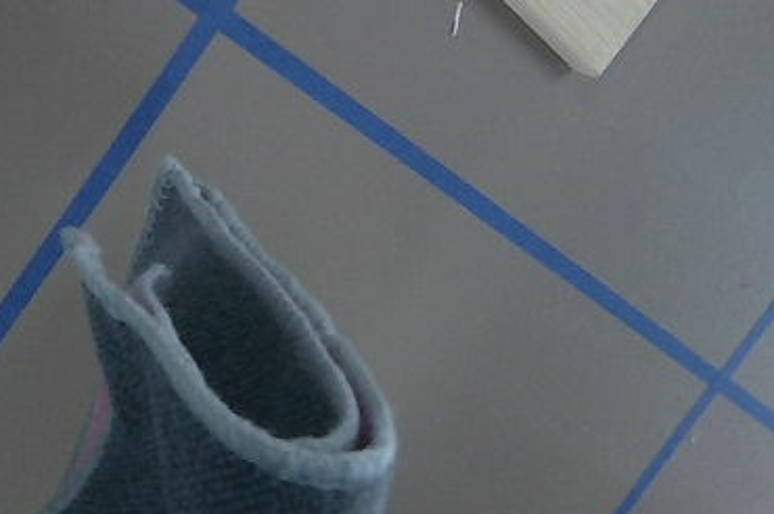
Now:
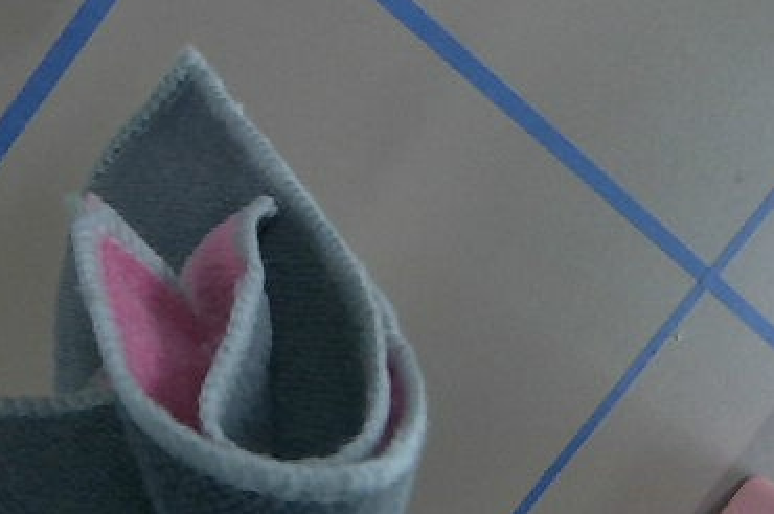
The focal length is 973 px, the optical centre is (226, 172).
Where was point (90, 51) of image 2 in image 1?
[106, 208]
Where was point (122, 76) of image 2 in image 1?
[137, 228]
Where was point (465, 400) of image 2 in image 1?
[481, 511]
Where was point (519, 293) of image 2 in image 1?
[530, 406]
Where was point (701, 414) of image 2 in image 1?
[720, 512]
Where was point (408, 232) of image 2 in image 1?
[418, 355]
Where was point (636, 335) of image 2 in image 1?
[650, 439]
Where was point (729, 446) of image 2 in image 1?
out of view
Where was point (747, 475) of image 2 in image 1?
out of view
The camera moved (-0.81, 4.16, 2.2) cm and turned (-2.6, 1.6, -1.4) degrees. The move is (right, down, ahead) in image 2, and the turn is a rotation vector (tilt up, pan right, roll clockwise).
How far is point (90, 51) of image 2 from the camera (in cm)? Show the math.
Same point in image 1: (106, 208)
Lens distortion: small
Corrected for the turn = (106, 208) rotated by (2.6, -1.6, 1.4) degrees = (78, 161)
Shift in y = 161 − 51 = 110 px
Pixels from centre = 161 − 172 = -11 px
Depth = (focal length × move down − pixels from centre × move ahead) / shift = (973 × 4.16 − (-11) × 2.2) / 110 = (4047.68 − (-24.2)) / 110 = 4071.88 / 110 = 37.0 cm
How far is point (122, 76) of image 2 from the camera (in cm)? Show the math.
Same point in image 1: (137, 228)
Lens distortion: small
Corrected for the turn = (137, 228) rotated by (2.6, -1.6, 1.4) degrees = (109, 181)
Shift in y = 181 − 76 = 105 px
Pixels from centre = 181 − 172 = 9 px
Depth = (focal length × move down − pixels from centre × move ahead) / shift = (973 × 4.16 − 9 × 2.2) / 105 = (4047.68 − 19.8) / 105 = 4027.88 / 105 = 38.4 cm
